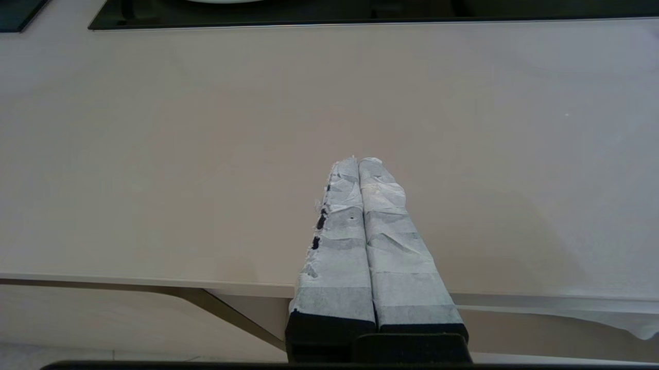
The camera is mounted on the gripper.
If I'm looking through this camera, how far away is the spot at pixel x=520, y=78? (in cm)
about 30.4 cm

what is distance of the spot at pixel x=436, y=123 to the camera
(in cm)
about 28.3 cm

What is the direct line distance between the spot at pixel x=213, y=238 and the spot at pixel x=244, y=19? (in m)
about 0.260 m

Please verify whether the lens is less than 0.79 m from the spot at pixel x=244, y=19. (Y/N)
Y

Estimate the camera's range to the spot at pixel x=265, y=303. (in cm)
about 23.9 cm

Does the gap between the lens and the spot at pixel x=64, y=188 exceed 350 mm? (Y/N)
N

